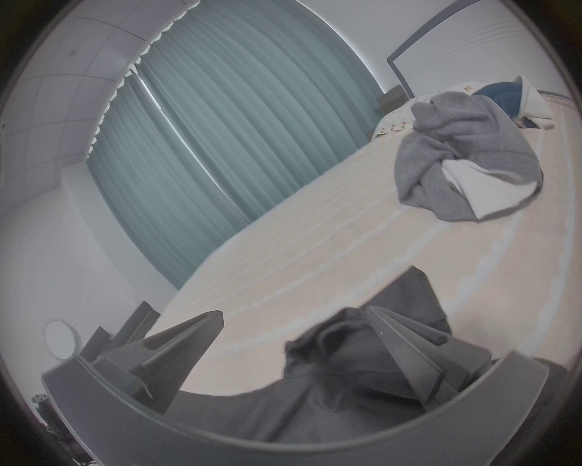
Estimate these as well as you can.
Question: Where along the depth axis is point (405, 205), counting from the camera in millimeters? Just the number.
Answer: 223

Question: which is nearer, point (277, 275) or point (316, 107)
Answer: point (277, 275)

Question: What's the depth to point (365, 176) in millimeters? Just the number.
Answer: 453

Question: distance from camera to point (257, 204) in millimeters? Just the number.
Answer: 1387

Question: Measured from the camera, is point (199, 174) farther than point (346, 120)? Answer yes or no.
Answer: yes

